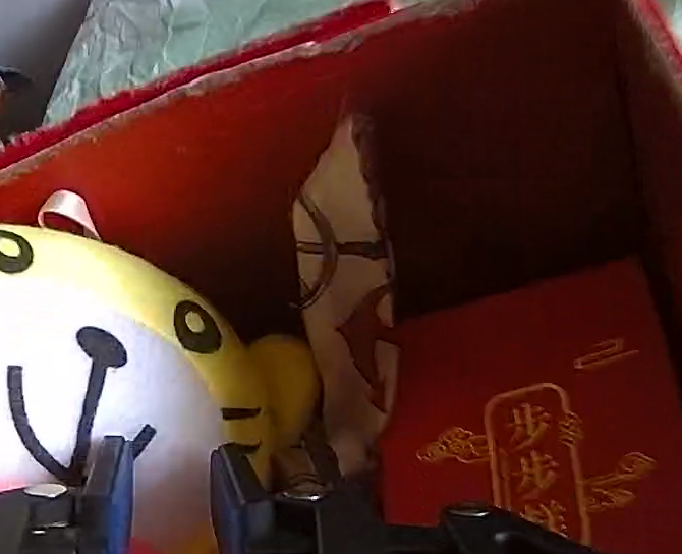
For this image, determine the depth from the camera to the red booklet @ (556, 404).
It's roughly 7.2 in from the lens.
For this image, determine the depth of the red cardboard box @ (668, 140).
It's roughly 5.3 in from the lens.
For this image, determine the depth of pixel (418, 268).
It's roughly 8.2 in from the lens.
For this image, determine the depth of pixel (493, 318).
It's roughly 8.0 in from the lens.
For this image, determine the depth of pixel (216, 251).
It's roughly 8.2 in from the lens.
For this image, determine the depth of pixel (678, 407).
It's roughly 6.7 in from the lens.
